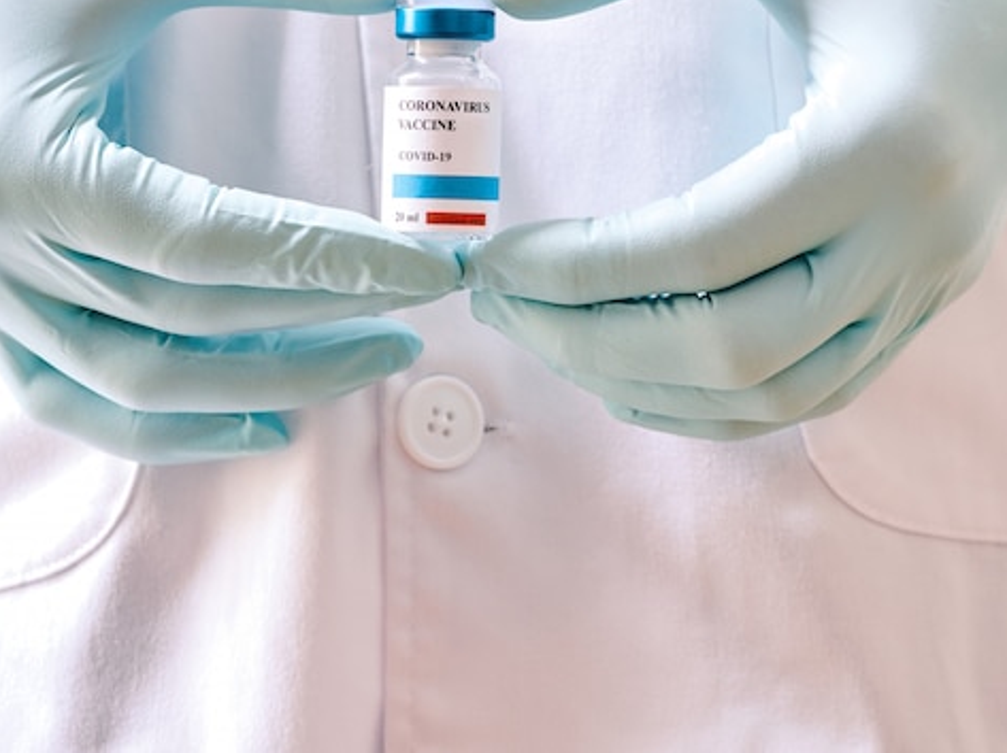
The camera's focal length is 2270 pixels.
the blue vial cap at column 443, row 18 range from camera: 45.4 cm
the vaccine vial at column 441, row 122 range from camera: 45.6 cm
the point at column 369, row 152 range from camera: 51.0 cm
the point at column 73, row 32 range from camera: 48.2 cm
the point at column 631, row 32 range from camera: 50.0 cm
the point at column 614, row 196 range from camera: 50.0 cm
